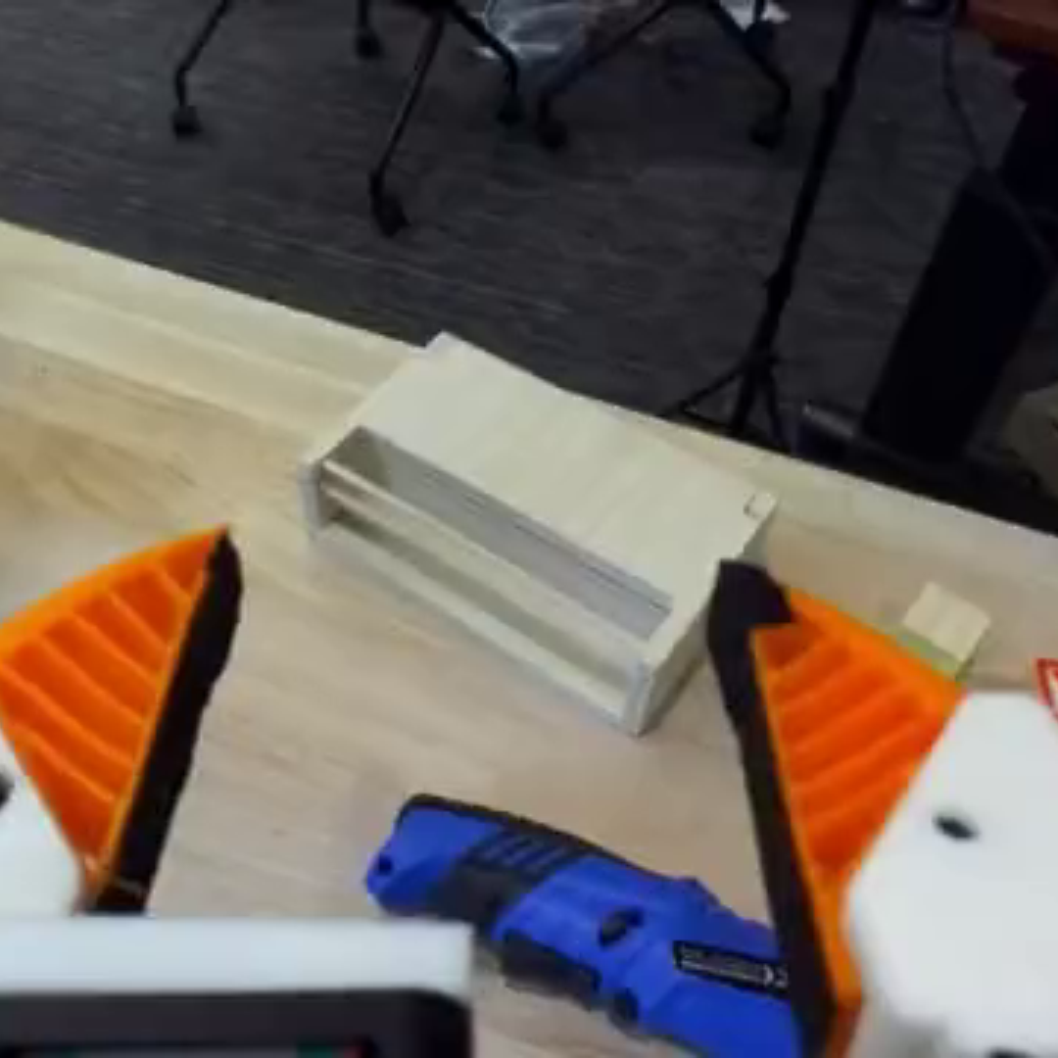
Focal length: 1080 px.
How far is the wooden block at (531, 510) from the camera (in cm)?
50.5
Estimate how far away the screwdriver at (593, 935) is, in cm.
36.0
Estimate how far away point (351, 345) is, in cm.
60.7
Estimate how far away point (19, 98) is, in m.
2.438
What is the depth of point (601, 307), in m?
1.997
